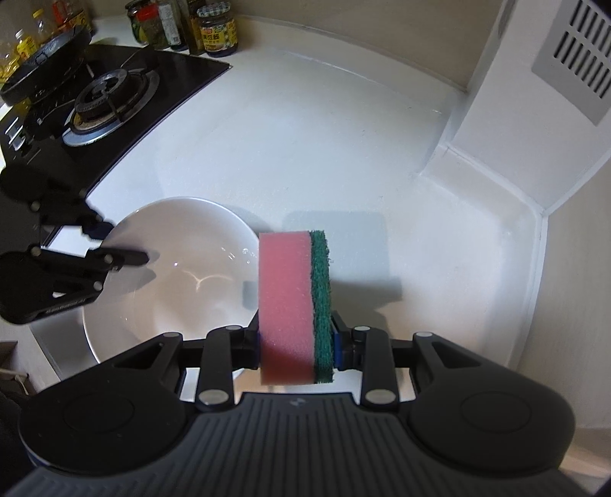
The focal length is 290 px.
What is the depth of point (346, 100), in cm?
36.2
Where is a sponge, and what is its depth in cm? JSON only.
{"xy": [296, 338], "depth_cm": 10.2}
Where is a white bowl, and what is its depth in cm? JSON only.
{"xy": [198, 282], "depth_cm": 21.7}
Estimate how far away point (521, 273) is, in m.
0.226
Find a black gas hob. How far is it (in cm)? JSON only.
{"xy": [176, 76], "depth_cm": 40.4}
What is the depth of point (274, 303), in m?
0.106
